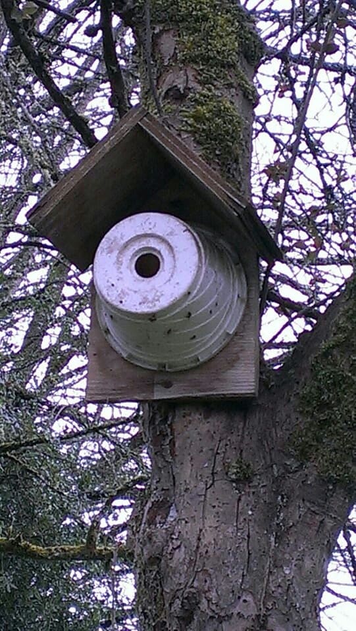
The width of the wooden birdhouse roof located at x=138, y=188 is 0.27 meters.
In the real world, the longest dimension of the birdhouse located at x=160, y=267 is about 0.36 meters.
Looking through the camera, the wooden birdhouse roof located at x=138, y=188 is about 1.84 meters away.
